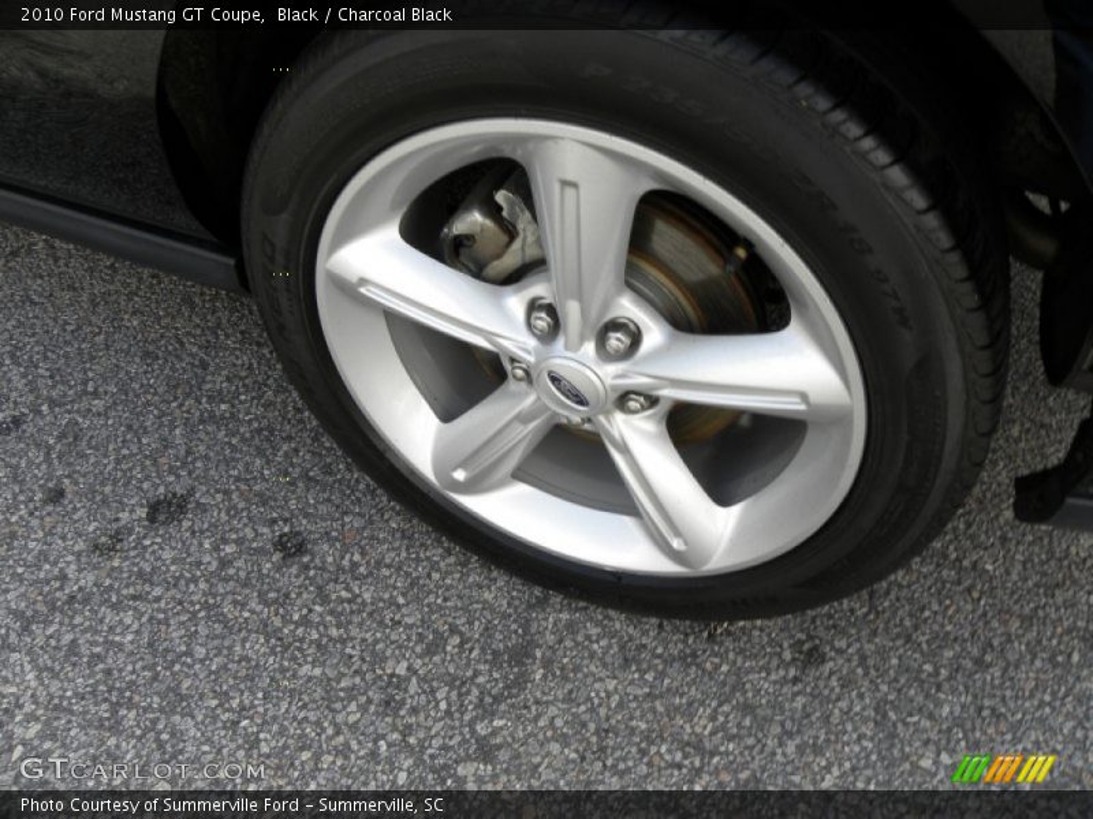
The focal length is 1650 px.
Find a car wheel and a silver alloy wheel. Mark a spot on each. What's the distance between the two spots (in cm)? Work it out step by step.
Car wheel: at (637, 305), depth: about 130.9 cm
Silver alloy wheel: at (574, 361), depth: about 134.1 cm
Gap in the image plane: about 6.6 cm
Depth gap = 134.1 - 130.9 = 3.2 cm
Total distance = sqrt(gap in the image plane^2 + depth gap^2) = sqrt(6.6^2 + 3.2^2) = 7.3 cm
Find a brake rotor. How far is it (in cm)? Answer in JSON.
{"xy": [655, 270], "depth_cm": 134.4}
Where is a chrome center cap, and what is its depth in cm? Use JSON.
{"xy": [570, 386], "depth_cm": 136.5}
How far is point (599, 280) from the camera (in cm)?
128.8
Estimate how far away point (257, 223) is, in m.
1.35
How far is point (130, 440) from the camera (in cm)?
168.3
